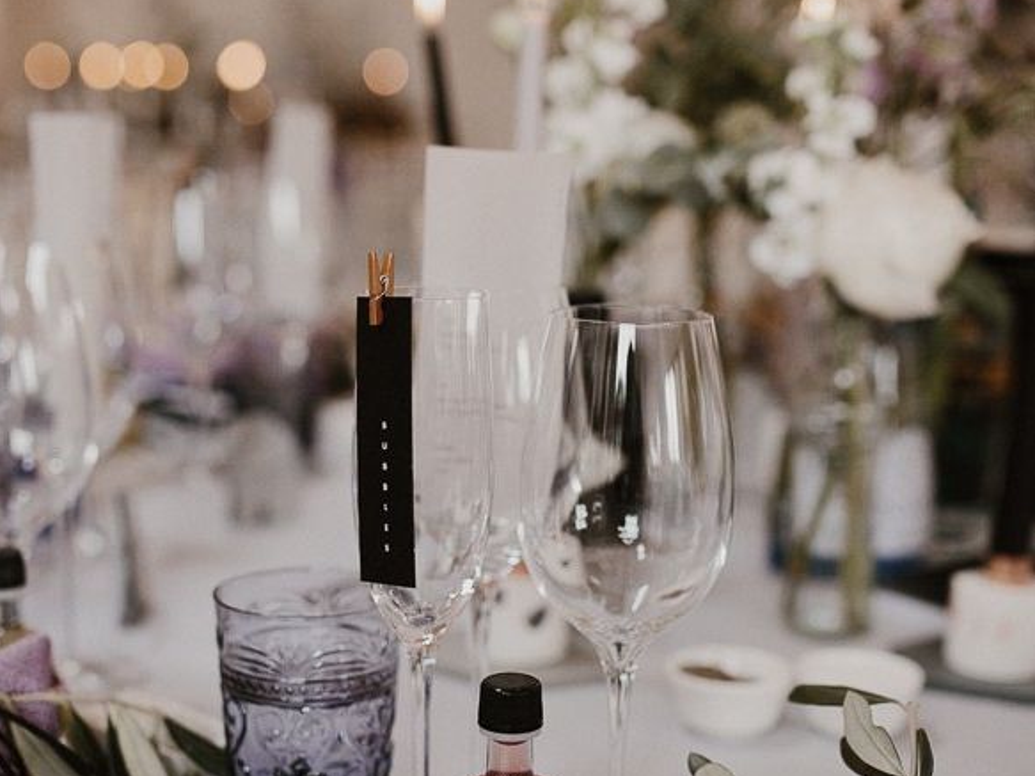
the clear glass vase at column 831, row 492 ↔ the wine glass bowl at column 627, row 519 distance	0.470 meters
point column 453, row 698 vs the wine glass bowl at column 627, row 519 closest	the wine glass bowl at column 627, row 519
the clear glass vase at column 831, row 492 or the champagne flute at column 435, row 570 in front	the champagne flute
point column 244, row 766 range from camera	0.904 meters
